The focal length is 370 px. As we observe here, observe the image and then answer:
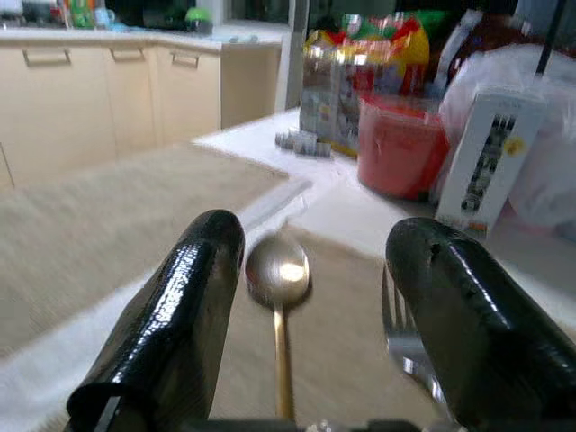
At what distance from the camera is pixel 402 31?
0.432 metres

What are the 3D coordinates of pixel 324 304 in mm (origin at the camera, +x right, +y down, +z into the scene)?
(24, 56, 219)

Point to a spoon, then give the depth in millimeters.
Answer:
(278, 267), 240 millimeters

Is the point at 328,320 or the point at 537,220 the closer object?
the point at 328,320

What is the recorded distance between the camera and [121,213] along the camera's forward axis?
291 millimetres

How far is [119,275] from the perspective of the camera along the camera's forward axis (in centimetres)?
22.5

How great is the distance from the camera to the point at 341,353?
0.616 feet

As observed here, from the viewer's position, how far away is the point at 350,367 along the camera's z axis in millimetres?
180

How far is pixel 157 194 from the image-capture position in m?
0.325

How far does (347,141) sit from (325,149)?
32 millimetres

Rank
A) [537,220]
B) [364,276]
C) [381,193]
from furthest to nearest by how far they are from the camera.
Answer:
[381,193] > [537,220] > [364,276]

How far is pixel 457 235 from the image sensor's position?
3.16 inches

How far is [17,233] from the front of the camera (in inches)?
10.05

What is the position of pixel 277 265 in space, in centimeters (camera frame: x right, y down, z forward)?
(-0.5, 3.6, 24.2)

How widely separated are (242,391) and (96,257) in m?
0.139

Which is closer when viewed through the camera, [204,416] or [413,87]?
[204,416]

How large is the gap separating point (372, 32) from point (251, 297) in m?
0.440

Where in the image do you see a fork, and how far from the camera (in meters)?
(405, 338), 0.195 meters

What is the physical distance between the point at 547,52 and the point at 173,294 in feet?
1.147
